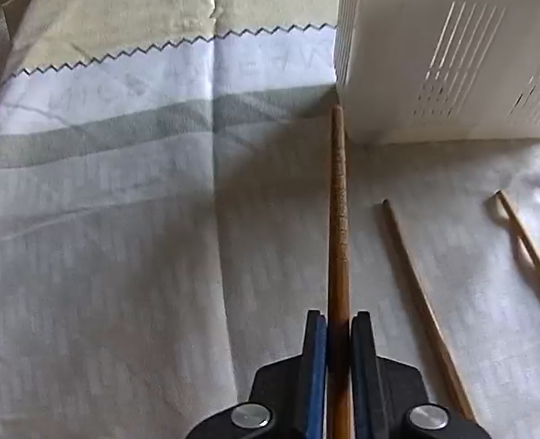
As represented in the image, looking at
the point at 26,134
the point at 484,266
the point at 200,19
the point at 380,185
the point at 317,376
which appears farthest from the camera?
the point at 200,19

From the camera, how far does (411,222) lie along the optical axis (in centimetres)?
21.5

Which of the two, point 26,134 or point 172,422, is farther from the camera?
point 26,134

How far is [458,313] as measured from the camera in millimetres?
194

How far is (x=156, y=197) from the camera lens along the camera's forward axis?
0.225 m

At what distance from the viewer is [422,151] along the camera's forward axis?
0.233 metres

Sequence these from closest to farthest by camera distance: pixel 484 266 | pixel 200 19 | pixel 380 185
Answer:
pixel 484 266
pixel 380 185
pixel 200 19

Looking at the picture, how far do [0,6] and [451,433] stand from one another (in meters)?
1.820

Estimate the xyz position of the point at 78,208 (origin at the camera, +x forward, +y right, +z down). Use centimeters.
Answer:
(22.4, -9.8, -0.5)

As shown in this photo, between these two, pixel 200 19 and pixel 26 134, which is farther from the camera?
pixel 200 19

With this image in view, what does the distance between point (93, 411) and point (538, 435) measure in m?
0.195

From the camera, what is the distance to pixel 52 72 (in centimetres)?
26.9

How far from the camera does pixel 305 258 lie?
0.685ft

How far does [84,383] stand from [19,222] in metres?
0.093

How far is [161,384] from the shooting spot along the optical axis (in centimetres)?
18.5

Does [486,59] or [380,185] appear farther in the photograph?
[380,185]

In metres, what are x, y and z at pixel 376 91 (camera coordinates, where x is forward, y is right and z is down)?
(0.197, 0.046, -0.057)

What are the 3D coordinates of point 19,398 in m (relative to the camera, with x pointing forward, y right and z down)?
(0.181, -0.118, 0.081)

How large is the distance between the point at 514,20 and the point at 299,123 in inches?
4.85

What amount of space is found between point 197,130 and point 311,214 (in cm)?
7.8

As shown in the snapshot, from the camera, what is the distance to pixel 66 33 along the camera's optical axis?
0.939ft

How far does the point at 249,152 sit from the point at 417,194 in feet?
0.286

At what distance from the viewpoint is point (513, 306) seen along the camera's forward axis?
0.193 meters
